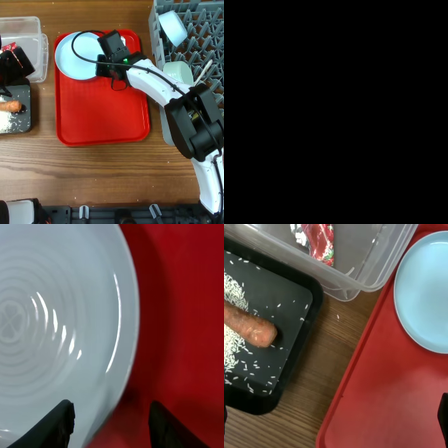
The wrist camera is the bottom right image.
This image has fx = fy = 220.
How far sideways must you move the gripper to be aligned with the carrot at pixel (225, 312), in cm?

Something like 13.2 centimeters to the left.

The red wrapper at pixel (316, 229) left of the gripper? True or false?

true

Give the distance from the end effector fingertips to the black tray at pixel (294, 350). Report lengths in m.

Close to 0.218 meters.

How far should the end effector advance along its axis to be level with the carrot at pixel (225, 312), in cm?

Around 17.6 centimeters to go.

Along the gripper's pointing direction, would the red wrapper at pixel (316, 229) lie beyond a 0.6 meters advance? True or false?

false

